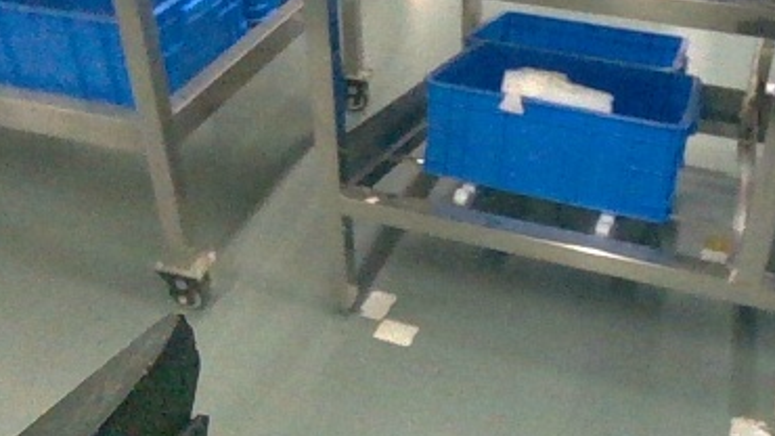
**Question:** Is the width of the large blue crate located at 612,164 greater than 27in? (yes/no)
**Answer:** no

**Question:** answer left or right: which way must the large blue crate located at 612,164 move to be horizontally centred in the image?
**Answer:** left

